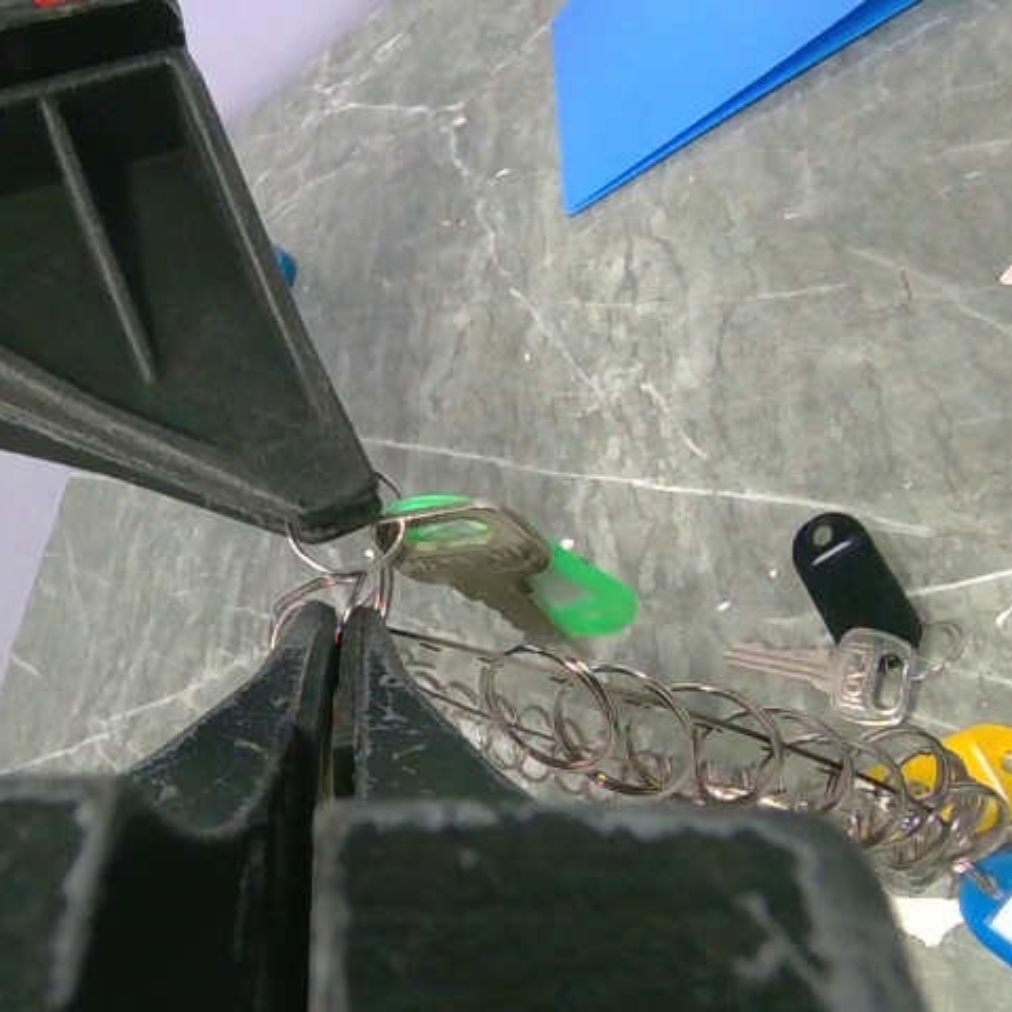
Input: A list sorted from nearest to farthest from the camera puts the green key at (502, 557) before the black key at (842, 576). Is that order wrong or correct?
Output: correct
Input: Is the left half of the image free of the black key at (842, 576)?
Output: yes
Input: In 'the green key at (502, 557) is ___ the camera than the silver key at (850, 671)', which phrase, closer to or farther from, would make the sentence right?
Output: closer to
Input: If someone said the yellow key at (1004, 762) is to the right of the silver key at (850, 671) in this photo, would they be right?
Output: yes
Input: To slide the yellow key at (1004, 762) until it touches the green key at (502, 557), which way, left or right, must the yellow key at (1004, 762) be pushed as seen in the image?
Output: left
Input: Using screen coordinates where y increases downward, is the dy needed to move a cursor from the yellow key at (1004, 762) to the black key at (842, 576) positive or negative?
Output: negative
